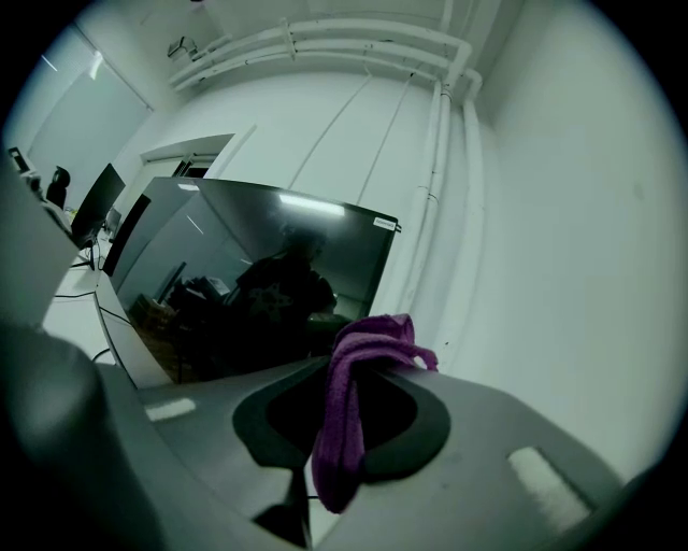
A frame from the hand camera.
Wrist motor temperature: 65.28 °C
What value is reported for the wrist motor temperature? The reported wrist motor temperature is 65.28 °C.
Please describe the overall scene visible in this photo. The wide-angle view shows an indoor workspace with pale walls and white pipes running along the upper wall and down near the corner. A large dark screen stands on a white desk and reflects a person and a bright ceiling light. In the foreground, a purple cloth hangs over the dark parts of the gripper.
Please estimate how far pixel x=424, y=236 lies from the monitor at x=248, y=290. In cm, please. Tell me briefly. Around 52.2 centimeters.
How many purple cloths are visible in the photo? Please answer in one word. One.
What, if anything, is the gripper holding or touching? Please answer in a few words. A purple cloth.
